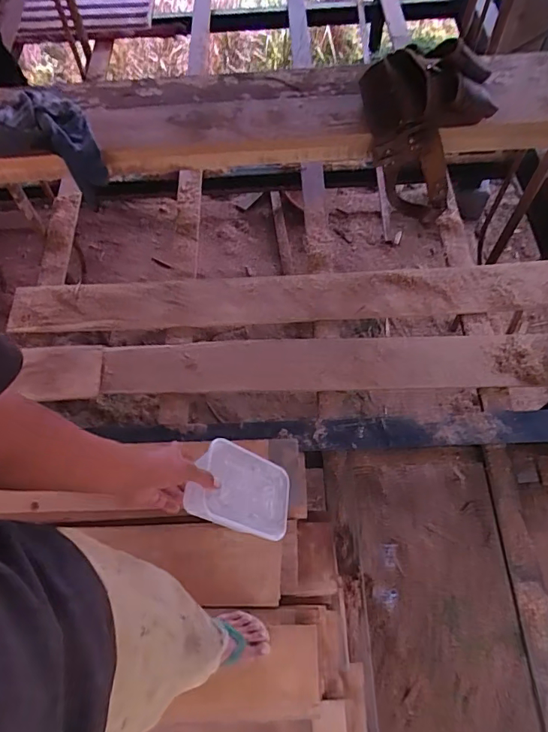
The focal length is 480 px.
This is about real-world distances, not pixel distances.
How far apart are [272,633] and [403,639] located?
1.21 meters

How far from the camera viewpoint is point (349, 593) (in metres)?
1.39

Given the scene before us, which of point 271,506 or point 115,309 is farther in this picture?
point 115,309

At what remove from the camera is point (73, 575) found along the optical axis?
447 millimetres

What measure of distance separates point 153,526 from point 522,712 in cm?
171.7

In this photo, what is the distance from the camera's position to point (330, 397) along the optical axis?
152.9 centimetres

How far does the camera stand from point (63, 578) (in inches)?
16.99

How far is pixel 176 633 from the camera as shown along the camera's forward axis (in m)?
0.61

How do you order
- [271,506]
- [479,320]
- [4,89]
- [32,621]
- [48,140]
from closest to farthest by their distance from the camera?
[32,621] < [271,506] < [48,140] < [4,89] < [479,320]

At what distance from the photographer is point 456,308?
1.67m

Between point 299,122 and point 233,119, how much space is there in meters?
0.16

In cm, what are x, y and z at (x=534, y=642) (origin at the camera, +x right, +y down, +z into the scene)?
(73.0, 77.4, 133.5)

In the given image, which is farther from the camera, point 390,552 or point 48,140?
point 390,552

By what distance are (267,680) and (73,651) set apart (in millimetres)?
937

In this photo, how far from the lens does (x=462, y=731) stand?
1927 millimetres

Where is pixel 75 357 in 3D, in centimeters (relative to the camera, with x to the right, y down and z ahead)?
(-67.7, -2.9, 162.3)

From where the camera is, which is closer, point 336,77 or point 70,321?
point 336,77

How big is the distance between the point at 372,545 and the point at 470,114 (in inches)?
73.07

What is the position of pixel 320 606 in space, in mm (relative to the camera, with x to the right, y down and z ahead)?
(126, 644, 1273)

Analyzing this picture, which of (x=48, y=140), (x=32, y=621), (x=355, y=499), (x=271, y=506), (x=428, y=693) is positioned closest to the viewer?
(x=32, y=621)

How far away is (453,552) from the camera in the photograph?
220.2 centimetres

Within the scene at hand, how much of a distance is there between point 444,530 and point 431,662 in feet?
1.80

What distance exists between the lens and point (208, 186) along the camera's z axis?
222.6cm
